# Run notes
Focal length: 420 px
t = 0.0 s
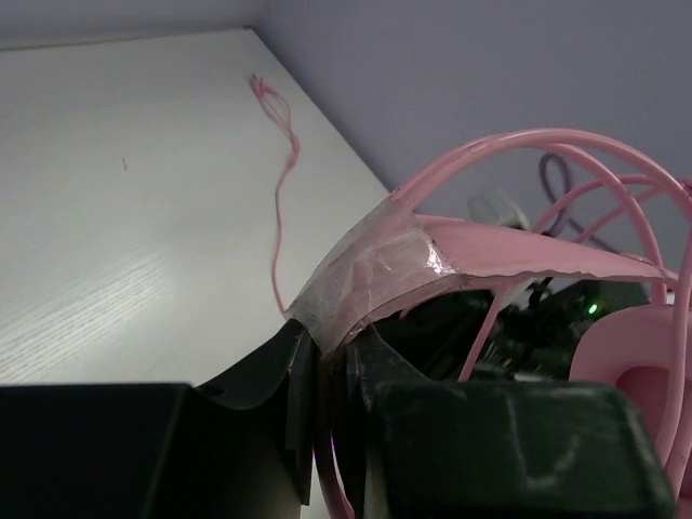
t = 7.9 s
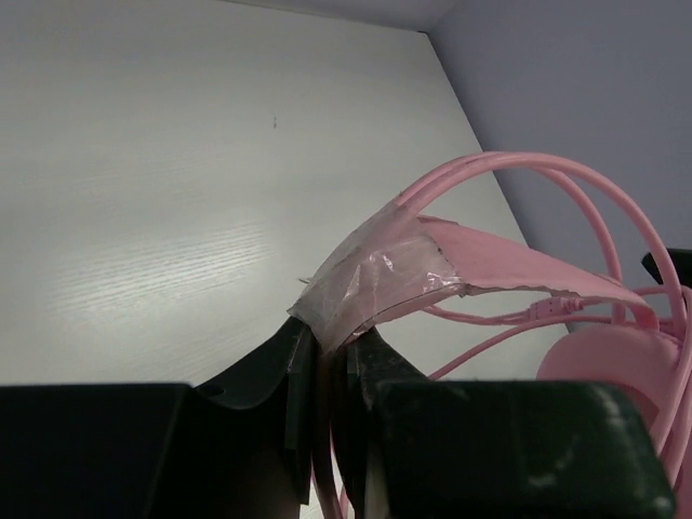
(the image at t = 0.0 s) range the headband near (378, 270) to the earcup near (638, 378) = 0.156 m
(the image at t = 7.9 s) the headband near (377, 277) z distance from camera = 0.119 m
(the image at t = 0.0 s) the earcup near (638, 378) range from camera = 0.194 m
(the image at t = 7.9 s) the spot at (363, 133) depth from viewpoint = 0.642 m
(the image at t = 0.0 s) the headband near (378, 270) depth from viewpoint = 0.118 m
